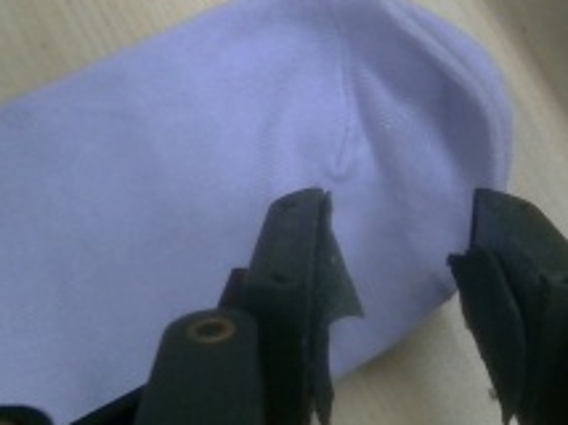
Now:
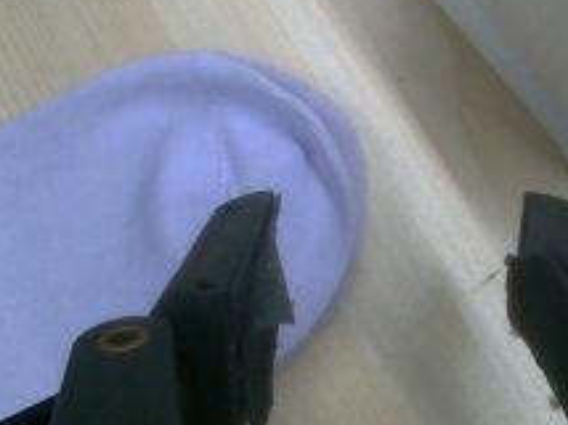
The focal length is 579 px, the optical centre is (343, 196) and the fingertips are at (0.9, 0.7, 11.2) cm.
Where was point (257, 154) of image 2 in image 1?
[389, 98]
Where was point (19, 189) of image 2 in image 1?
[132, 125]
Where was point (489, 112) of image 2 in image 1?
out of view
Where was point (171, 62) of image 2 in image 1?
out of view
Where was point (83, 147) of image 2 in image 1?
[201, 82]
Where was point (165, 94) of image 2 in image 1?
[292, 25]
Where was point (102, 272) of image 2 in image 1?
[223, 219]
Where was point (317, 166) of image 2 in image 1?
[457, 113]
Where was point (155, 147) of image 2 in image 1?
[278, 85]
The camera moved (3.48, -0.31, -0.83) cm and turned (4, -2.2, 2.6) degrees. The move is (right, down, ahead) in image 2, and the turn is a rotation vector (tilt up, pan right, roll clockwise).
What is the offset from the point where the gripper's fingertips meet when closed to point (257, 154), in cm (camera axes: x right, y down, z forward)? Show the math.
In image 1: (389, 98)
Lens distortion: small
Corrected for the turn = (389, 98) rotated by (-4, 2.2, -2.6) degrees = (407, 136)
Shift in x = 407 - 257 = 150 px
Pixels from centre = 407 - 343 = 64 px
Depth = (focal length × move right - pixels from centre × move ahead) / shift = (579 × 3.48 - 64 × (-0.83)) / 150 = (2014.92 - (-53.12)) / 150 = 2068.04 / 150 = 13.8 cm
Right of the camera = (x - centre x) × depth / focal length = (257 - 343) × 13.8 / 579 = -2.0 cm
Down from the camera = (y - centre y) × depth / focal length = (154 - 196) × 13.8 / 579 = -1.0 cm
Offset = (right, down, depth) - fingertips = (-2.0, -1.0, 13.8) - (0.9, 0.7, 11.2) = (-2.9, -1.7, 2.6) cm
Between the fingers? no
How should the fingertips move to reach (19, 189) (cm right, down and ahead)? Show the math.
In image 1: (132, 125)
Lens distortion: small
Corrected for the turn = (132, 125) rotated by (-4, 2.2, -2.6) degrees = (156, 175)
Shift in x = 156 - 19 = 137 px
Pixels from centre = 156 - 343 = -187 px
Depth = (focal length × move right - pixels from centre × move ahead) / shift = (579 × 3.48 - (-187) × (-0.83)) / 137 = (2014.92 - 155.21) / 137 = 1859.71 / 137 = 13.6 cm
Right of the camera = (x - centre x) × depth / focal length = (19 - 343) × 13.6 / 579 = -7.6 cm
Down from the camera = (y - centre y) × depth / focal length = (189 - 196) × 13.6 / 579 = -0.2 cm
Offset = (right, down, depth) - fingertips = (-7.6, -0.2, 13.6) - (0.9, 0.7, 11.2) = (-8.5, -0.9, 2.4) cm
Between the fingers? no
